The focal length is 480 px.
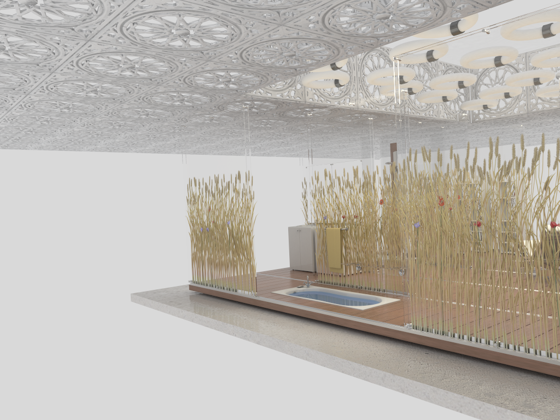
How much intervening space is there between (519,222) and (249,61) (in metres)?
3.11

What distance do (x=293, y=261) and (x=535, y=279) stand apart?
18.0ft

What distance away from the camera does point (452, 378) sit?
149 inches

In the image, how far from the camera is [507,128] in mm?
3805

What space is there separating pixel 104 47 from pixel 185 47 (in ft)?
2.43

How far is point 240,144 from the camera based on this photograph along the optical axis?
6.66 m

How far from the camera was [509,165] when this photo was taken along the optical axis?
3803mm

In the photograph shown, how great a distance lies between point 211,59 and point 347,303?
3332 mm

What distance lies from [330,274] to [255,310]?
1.35 m

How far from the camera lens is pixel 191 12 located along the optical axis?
3811 mm

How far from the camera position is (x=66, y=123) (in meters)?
8.43

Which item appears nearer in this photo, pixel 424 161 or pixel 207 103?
pixel 424 161

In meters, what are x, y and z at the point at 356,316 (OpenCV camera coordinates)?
(0.83, 1.15, 5.25)

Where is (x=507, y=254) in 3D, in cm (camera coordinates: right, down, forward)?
(181, 35, 385)

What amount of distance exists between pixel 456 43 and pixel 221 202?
4012 mm

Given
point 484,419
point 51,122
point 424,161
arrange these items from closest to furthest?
point 484,419, point 424,161, point 51,122

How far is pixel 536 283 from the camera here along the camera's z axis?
3689mm

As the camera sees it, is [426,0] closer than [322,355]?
Yes

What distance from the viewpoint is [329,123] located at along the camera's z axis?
7.06 meters

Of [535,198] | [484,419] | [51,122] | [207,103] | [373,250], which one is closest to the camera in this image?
[484,419]

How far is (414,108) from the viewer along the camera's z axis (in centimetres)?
446

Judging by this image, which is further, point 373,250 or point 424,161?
point 373,250

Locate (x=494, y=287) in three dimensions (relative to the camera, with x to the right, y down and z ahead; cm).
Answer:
(175, 63, 395)
